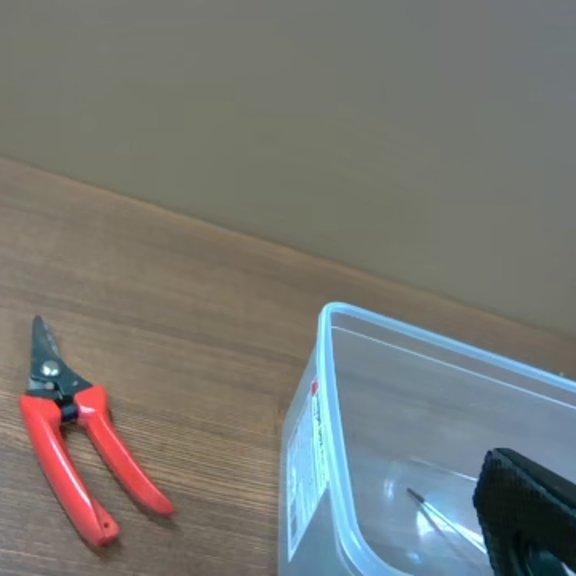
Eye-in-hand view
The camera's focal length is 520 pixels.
Measured along the approach axis, the fingertips are short of the container seen at (x=412, y=400) by 21 cm.
Moving straight along its axis, the tool tip reaches the level of the red-handled pliers seen at (x=63, y=399) after 18 cm.
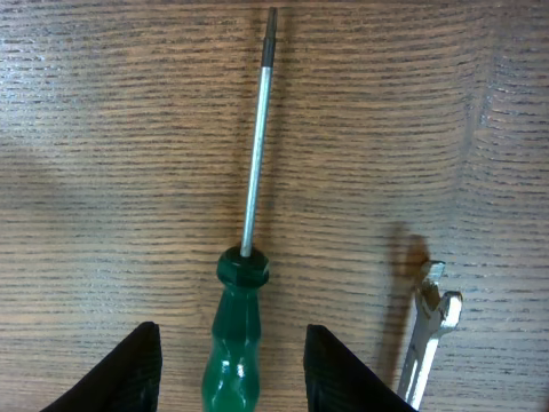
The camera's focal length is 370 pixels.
Measured along the approach axis, the fingertips are short of the small wrench seen at (x=438, y=309) by 1 cm.
